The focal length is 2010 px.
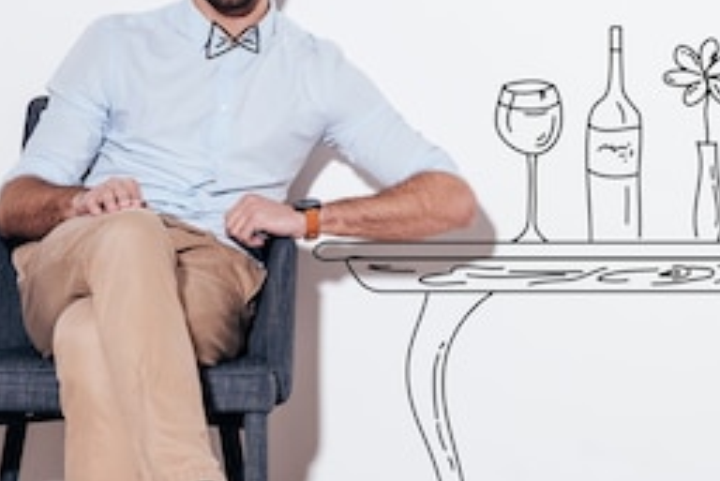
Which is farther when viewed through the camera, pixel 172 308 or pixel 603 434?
pixel 603 434

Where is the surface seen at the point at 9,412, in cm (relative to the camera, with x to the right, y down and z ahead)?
(-52, 26, 303)

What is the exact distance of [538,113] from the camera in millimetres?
3704

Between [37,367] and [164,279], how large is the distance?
288 mm

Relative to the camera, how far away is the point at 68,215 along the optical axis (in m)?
3.17

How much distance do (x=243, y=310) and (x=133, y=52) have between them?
51 centimetres

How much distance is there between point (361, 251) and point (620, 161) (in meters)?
0.51

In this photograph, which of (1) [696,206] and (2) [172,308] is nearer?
(2) [172,308]

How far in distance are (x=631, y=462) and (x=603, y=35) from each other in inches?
31.3

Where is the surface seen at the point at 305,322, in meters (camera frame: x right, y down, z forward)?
(-0.10, 0.15, 3.74)

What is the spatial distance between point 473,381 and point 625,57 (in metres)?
0.66

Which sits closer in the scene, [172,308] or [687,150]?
[172,308]

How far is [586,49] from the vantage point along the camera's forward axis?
3.72m

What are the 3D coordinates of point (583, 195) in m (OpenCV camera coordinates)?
(0.42, -0.08, 3.74)

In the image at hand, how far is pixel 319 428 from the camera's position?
3.73 metres

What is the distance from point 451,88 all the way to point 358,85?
0.30m

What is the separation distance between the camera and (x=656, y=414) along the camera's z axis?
3731 millimetres

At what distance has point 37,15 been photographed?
3689 mm

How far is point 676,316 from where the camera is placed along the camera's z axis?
373cm

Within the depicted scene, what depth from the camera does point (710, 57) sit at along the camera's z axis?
146 inches

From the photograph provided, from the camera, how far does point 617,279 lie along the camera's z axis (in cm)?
368
